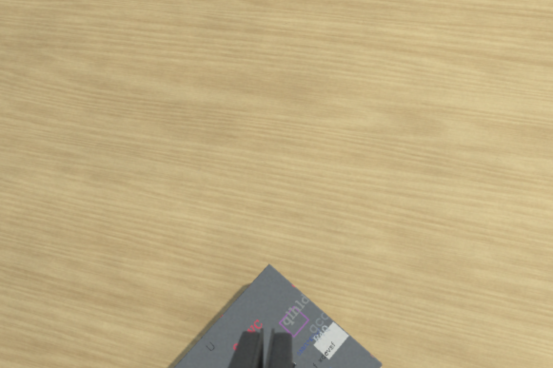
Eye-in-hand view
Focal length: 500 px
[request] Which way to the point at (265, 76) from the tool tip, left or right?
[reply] Left.
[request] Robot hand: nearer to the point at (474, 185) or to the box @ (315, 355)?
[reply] The box @ (315, 355).
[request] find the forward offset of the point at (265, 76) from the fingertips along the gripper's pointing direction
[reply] 34.6cm.
